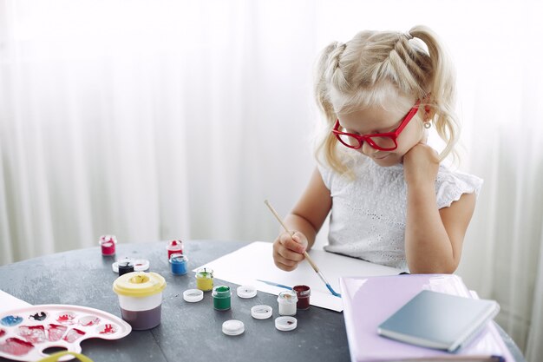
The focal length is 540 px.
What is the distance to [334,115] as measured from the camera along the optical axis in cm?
119

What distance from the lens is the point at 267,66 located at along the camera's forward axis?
74.4 inches

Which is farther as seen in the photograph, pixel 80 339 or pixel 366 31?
pixel 366 31

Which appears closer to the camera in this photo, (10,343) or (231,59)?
(10,343)

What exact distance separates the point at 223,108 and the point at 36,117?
24.8 inches

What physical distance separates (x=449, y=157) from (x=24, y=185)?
139 centimetres

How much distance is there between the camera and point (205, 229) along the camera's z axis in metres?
2.01

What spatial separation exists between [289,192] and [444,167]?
844 mm

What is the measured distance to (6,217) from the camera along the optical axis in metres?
1.86

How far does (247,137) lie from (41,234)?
31.6 inches

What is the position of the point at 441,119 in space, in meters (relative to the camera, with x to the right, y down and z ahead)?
(0.34, -0.12, 1.08)

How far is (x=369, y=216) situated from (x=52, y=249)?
49.1 inches

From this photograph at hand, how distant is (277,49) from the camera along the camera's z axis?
6.13 feet

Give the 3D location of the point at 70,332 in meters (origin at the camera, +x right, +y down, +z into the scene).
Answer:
(-0.29, 0.22, 0.77)

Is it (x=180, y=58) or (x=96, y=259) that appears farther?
(x=180, y=58)

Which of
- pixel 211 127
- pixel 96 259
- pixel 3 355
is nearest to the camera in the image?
pixel 3 355

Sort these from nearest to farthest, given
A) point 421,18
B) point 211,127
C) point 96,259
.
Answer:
point 96,259 → point 421,18 → point 211,127

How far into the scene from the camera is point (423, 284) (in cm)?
73

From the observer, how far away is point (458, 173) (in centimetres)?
114

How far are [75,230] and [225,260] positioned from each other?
3.47 ft

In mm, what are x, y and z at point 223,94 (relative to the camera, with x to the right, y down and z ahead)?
(-170, -307, 1913)

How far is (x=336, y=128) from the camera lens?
114 cm

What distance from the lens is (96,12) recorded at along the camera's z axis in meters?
1.79
